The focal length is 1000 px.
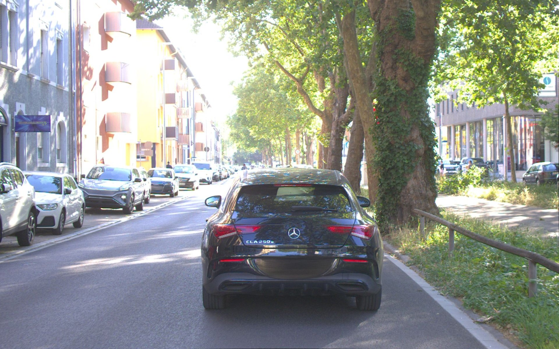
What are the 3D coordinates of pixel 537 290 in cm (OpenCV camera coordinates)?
(251, 115, 965)

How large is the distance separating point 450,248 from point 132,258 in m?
5.06

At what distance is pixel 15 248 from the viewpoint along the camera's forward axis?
755 inches

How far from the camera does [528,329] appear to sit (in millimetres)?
8725

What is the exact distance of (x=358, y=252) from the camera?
8.78 meters

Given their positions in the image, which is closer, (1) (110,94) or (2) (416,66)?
(2) (416,66)

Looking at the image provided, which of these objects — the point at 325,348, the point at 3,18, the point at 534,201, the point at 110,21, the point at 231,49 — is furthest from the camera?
the point at 231,49

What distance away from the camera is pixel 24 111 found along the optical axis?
36062 millimetres

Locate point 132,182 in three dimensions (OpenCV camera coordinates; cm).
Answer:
(-482, 38, 3315)

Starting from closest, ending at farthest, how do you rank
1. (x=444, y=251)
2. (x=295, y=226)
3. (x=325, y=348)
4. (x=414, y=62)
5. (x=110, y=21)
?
1. (x=325, y=348)
2. (x=295, y=226)
3. (x=444, y=251)
4. (x=414, y=62)
5. (x=110, y=21)

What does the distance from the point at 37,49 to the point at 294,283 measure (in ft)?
102

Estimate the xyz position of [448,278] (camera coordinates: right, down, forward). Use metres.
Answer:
(2.13, 1.33, 12.45)

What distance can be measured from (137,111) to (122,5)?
8594 millimetres

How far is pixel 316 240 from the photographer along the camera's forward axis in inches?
347

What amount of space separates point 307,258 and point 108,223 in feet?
63.2

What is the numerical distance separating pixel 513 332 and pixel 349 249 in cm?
168

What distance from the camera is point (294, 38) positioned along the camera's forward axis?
202ft

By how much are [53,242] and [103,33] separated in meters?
32.6

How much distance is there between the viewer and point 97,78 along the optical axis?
49.7 m

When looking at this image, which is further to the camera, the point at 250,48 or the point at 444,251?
the point at 250,48

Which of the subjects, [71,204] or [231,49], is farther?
[231,49]

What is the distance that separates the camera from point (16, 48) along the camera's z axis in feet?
115

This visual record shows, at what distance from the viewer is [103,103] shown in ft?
169
